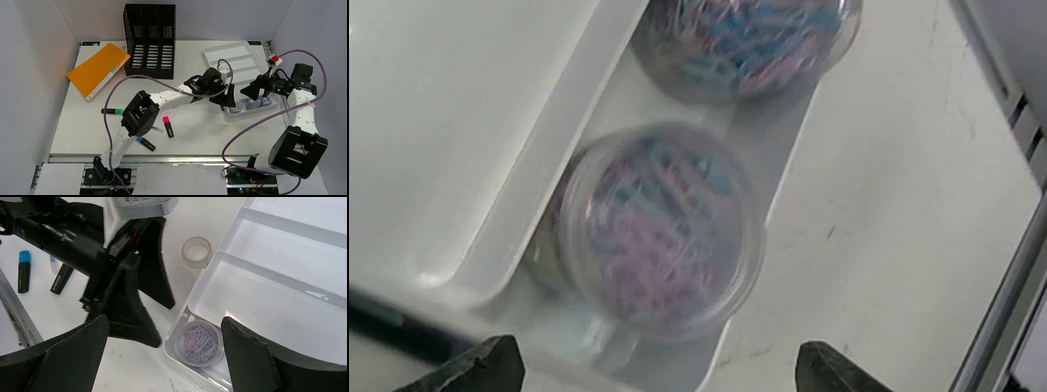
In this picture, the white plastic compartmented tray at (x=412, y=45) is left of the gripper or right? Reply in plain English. To grasp the white plastic compartmented tray at (x=412, y=45), the jaws have to slide left.
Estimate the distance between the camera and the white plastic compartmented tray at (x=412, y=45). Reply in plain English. In camera coordinates, the white plastic compartmented tray at (x=412, y=45) has a depth of 17.5 centimetres.
